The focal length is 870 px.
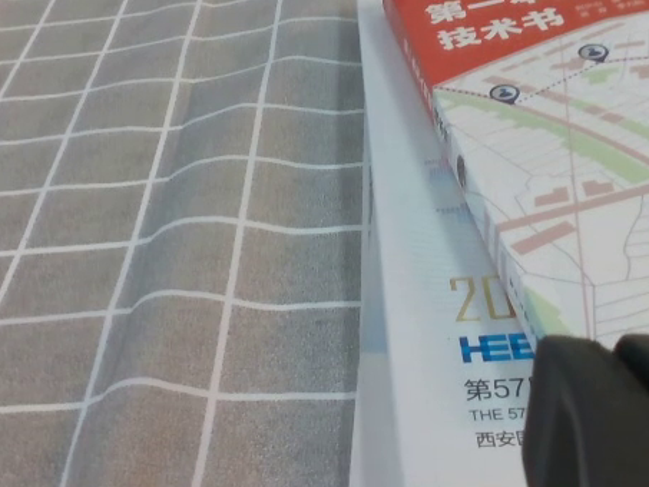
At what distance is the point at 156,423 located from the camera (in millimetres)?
276

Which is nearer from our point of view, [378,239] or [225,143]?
[378,239]

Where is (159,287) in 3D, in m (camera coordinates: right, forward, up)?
(-0.061, 0.318, -0.016)

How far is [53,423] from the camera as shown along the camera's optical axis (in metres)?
0.29

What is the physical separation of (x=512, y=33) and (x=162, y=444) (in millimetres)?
215

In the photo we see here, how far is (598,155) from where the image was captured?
0.30m

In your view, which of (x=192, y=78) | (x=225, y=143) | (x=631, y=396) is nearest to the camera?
(x=631, y=396)

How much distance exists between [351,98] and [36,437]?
8.05 inches

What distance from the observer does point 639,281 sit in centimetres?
25.5

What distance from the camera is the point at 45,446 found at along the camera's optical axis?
28.3 centimetres

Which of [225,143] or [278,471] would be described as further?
[225,143]

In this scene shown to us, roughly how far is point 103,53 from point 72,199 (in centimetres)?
12.7

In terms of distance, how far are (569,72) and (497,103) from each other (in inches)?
1.21

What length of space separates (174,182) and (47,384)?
109 mm

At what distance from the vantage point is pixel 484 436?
24.7cm

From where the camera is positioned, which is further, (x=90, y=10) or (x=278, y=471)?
(x=90, y=10)

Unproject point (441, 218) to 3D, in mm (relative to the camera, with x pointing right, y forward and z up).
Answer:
(42, 312, 9)

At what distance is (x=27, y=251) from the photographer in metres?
0.36

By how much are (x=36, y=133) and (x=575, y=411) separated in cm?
37.2

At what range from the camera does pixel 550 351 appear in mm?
112

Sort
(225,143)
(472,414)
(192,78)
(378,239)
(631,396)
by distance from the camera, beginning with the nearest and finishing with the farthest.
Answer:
(631,396)
(472,414)
(378,239)
(225,143)
(192,78)

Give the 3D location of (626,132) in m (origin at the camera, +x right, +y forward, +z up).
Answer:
(0.102, 0.303, 0.038)

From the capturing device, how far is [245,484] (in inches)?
10.26
